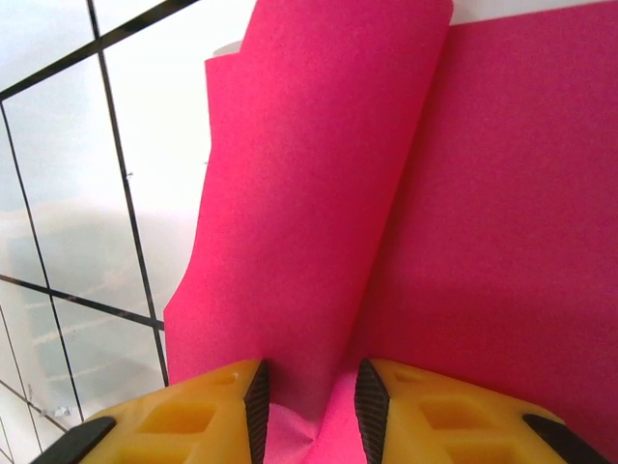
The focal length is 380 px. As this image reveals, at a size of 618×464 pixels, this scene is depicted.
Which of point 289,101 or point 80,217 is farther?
point 80,217

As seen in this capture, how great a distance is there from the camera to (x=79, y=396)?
0.705ft

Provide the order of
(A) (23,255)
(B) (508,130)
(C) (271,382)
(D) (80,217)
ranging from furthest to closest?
(A) (23,255), (D) (80,217), (C) (271,382), (B) (508,130)

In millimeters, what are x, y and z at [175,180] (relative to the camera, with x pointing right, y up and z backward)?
(-41, 17, -118)

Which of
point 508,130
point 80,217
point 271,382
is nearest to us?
point 508,130

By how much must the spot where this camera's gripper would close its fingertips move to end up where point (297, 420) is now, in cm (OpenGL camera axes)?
(-0.5, -1.2, -0.2)

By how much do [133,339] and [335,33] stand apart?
14.4cm

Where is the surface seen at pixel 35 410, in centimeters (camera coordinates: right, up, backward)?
(-20.0, -12.7, -27.6)

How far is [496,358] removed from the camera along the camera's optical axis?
7.3 cm

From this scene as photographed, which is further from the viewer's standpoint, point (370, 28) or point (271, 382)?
point (271, 382)

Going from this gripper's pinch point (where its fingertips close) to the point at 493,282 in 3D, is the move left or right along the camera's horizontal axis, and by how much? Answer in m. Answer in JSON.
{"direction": "right", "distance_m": 0.032}

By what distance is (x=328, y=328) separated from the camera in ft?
0.28

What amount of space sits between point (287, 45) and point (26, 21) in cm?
13.8

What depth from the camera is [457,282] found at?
7.4 centimetres

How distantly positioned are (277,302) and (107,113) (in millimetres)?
95

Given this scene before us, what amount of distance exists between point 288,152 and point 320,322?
0.124ft

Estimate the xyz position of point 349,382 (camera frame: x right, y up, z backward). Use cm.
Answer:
(1.0, -3.5, -9.1)

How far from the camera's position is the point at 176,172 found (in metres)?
0.12

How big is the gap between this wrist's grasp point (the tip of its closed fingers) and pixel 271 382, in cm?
1.2

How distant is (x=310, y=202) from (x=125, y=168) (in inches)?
3.41

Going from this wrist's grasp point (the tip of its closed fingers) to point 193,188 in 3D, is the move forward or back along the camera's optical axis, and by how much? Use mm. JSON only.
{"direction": "forward", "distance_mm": 21}

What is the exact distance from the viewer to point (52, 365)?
0.757ft

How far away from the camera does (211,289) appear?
0.10m

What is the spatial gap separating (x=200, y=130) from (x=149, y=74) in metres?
0.03

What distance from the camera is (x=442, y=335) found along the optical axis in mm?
78

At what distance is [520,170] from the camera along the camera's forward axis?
6.4 cm
